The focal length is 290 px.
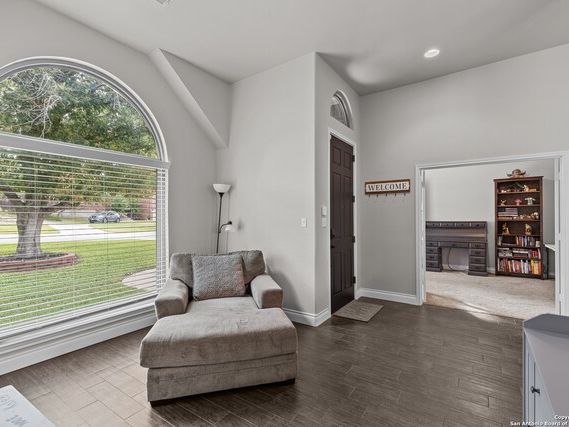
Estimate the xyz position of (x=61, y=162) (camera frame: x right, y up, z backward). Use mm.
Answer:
(-2062, 471, -2607)

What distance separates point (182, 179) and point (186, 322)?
6.54ft

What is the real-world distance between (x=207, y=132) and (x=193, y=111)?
0.33m

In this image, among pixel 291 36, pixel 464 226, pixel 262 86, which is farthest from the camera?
pixel 464 226

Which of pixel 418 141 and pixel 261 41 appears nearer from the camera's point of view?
pixel 261 41

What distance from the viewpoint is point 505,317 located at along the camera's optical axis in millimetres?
3608

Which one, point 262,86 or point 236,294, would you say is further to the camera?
point 262,86

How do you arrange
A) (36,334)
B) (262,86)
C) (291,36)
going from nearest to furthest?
(36,334) → (291,36) → (262,86)

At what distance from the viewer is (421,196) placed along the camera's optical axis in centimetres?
406

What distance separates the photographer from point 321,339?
2.91 m

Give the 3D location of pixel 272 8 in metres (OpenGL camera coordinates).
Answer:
(-0.11, 1.80, -2.53)

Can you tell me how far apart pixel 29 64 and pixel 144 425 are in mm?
2987

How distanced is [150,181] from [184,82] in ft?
4.05

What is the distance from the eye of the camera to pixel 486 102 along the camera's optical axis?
3.62 m

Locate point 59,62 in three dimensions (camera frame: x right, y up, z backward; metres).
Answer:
(-2.10, 1.41, -2.63)

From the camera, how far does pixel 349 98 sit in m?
4.13

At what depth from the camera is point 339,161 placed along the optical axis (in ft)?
12.8

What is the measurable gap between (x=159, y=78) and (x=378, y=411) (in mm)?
3842

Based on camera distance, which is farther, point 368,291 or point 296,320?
point 368,291

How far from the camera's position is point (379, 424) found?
1.74 meters

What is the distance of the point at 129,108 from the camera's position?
3186 millimetres

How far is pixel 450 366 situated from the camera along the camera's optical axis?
2.42 metres

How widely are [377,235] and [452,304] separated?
137cm
